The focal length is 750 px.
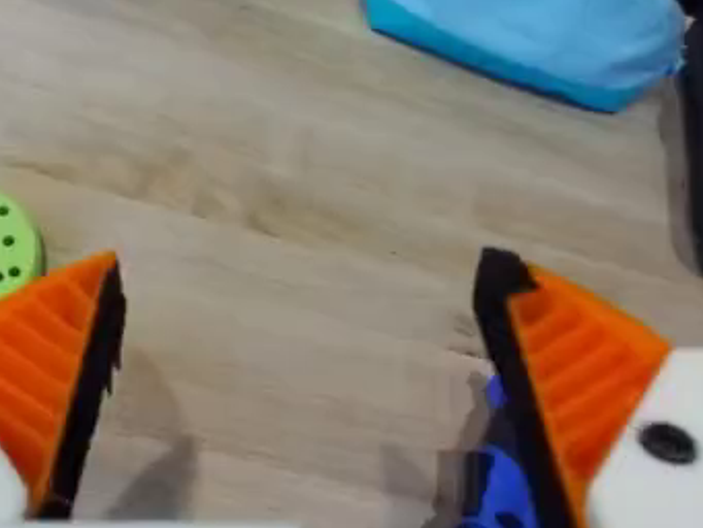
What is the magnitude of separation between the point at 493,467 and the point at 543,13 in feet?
1.026

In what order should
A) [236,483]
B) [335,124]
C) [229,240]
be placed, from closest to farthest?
[236,483] < [229,240] < [335,124]

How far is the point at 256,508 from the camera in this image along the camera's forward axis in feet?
1.302

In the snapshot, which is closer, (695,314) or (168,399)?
(168,399)

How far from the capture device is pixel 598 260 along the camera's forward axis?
529mm

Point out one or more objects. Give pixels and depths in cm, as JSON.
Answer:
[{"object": "blue pouch", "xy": [526, 5], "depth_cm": 53.2}, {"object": "blue screwdriver", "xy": [497, 520], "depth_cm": 39.9}]

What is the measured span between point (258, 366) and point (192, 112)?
17.7cm

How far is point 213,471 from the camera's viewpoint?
39.8 centimetres

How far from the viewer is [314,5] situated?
55.8 cm

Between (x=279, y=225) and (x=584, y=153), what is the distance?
24.3 cm

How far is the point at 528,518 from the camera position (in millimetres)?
397

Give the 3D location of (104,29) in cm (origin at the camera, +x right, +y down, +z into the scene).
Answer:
(-16.8, -16.0, 49.7)

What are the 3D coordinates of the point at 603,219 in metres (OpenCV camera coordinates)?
(0.176, -0.032, 0.546)

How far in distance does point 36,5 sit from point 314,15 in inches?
7.74

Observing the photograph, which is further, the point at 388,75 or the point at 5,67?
the point at 388,75

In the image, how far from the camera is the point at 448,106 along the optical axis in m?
0.552

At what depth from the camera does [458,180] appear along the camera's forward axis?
1.724 ft

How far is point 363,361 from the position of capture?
44.9 cm
